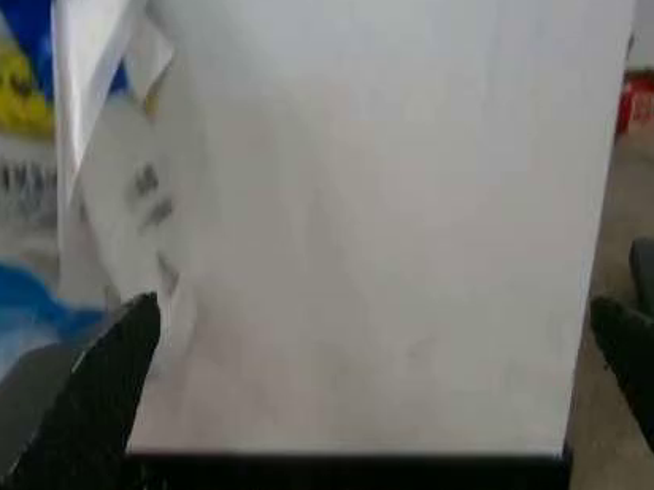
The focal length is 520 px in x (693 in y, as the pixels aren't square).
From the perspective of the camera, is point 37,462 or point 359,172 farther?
point 359,172

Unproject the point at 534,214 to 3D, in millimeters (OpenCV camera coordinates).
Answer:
(212, -22, 533)

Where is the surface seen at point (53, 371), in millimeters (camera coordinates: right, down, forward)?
(-46, 16, 85)

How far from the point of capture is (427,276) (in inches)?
21.61

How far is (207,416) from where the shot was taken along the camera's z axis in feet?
1.954

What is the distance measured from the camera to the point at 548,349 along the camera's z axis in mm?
571

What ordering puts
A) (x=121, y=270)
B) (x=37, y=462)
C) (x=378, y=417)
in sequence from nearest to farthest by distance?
(x=37, y=462) < (x=121, y=270) < (x=378, y=417)

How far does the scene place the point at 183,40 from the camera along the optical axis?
493mm

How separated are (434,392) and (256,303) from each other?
0.216 m

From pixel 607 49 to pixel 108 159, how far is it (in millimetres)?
460

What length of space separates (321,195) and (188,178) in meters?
0.135

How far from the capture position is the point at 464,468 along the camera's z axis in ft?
1.989

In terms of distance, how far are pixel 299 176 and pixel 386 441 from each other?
0.258m

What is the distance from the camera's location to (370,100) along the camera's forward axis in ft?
1.660

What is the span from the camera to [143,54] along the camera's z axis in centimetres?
47.2

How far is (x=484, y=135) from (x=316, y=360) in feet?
0.822

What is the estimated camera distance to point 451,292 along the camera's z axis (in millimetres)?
554

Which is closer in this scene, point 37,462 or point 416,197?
point 37,462

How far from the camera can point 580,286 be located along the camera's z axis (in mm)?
552

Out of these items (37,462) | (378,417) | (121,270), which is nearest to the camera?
(37,462)

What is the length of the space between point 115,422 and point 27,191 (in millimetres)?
444

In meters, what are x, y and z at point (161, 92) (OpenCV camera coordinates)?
(-0.160, -0.109, 0.503)
